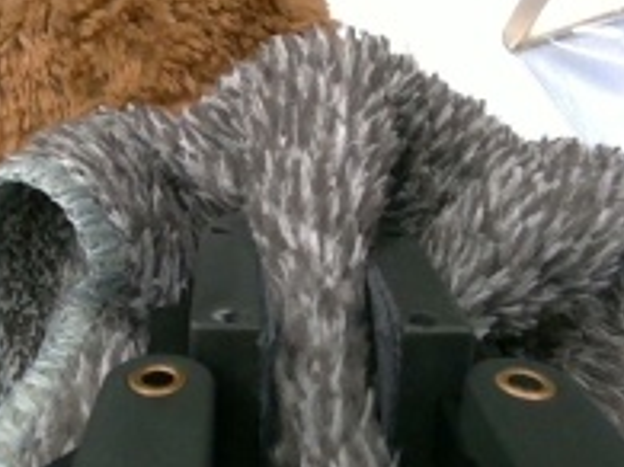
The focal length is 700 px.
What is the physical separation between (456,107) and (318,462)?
0.077 metres

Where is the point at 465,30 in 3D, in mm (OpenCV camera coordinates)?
(70, -95, 331)

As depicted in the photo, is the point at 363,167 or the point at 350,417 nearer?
the point at 350,417

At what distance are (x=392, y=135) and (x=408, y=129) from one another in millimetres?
12

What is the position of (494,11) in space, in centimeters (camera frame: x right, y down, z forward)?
(8.5, -10.5, 33.7)

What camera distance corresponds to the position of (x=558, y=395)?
7.0cm

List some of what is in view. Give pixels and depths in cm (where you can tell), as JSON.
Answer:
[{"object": "bear", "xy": [97, 11]}, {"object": "garment", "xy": [513, 203], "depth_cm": 10.2}]

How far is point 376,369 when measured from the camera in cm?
8.3

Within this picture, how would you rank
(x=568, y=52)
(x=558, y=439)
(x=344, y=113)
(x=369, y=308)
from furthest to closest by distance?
(x=568, y=52) → (x=344, y=113) → (x=369, y=308) → (x=558, y=439)

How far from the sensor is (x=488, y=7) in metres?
0.339

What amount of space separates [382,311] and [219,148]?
0.148ft

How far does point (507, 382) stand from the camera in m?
0.073

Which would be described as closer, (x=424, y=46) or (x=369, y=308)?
(x=369, y=308)

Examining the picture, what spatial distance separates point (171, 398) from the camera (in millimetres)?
66

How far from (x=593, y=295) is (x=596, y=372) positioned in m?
0.011

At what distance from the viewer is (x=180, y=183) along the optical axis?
4.26 inches

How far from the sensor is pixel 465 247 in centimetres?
10.0

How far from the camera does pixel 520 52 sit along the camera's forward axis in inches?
12.51
